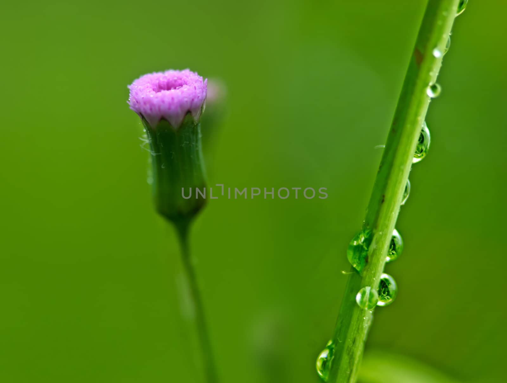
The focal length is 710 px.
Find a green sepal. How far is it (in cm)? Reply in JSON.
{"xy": [176, 168], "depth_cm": 7.0}
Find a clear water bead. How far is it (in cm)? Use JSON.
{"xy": [359, 249], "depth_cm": 5.2}
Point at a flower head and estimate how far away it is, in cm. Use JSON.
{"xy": [168, 96], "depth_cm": 6.6}
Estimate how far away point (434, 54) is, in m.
0.048
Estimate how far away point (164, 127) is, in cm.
6.7
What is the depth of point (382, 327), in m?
0.090
